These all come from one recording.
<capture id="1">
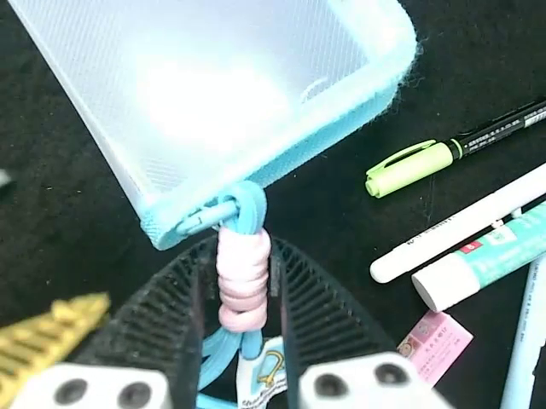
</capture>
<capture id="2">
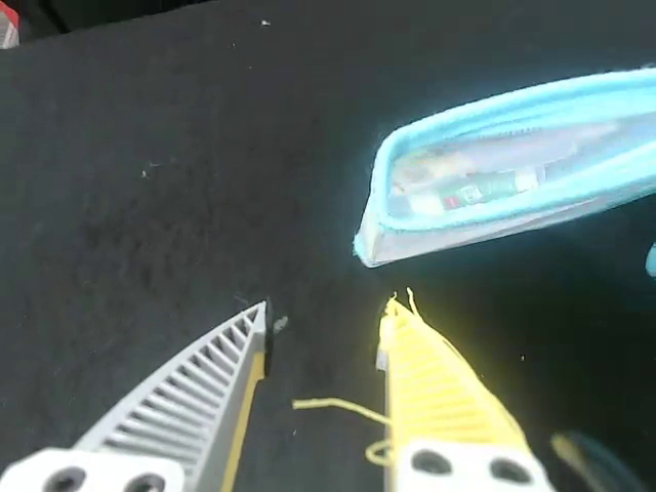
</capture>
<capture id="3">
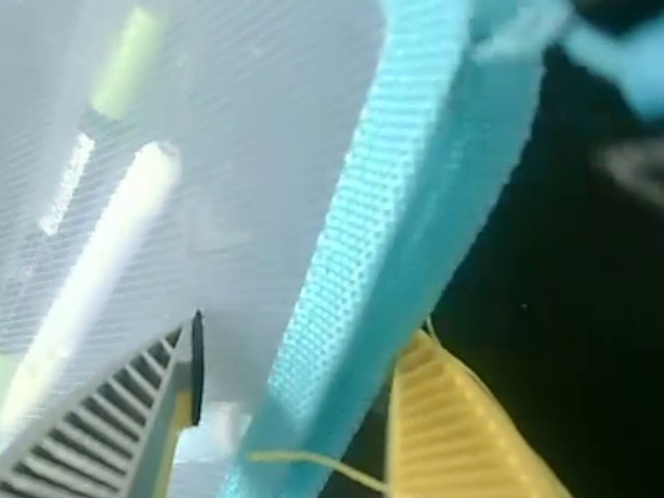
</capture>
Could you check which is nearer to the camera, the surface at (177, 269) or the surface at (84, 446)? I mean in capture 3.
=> the surface at (84, 446)
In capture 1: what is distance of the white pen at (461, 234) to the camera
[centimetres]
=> around 18.6 centimeters
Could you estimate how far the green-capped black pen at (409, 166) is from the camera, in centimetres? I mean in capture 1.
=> around 18.3 centimeters
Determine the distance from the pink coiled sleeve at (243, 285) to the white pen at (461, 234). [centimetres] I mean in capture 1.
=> around 12.2 centimeters
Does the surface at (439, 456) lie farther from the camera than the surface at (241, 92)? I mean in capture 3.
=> no
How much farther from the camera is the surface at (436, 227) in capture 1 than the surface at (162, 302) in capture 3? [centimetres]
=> 2.7 centimeters
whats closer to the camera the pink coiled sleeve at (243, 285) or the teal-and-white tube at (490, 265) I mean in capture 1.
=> the pink coiled sleeve
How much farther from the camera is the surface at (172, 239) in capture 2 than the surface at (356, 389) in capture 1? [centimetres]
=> 33.0 centimeters
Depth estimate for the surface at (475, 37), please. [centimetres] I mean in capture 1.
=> around 19.7 centimeters
